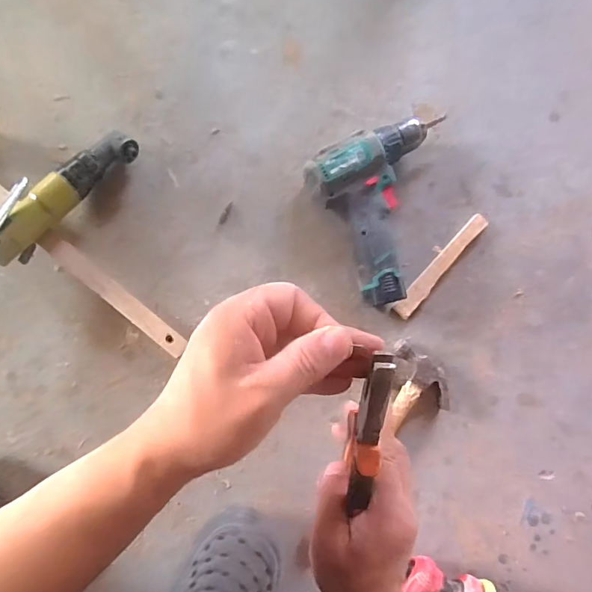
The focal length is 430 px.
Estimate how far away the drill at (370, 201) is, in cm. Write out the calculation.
Endpoints: (417, 118), (375, 308)
True size: about 24.3 cm
Apparent size = sqrt((417 - 375)^2 + (308 - 118)^2) = 195 px
Depth = focal length * true size / apparent size = 430 * 24.3 / 195 = 53.6 cm
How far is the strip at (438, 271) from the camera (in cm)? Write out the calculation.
Endpoints: (485, 218), (397, 315)
True size: about 17.2 cm
Apparent size = sqrt((485 - 397)^2 + (315 - 218)^2) = 131 px
Depth = focal length * true size / apparent size = 430 * 17.2 / 131 = 56.5 cm
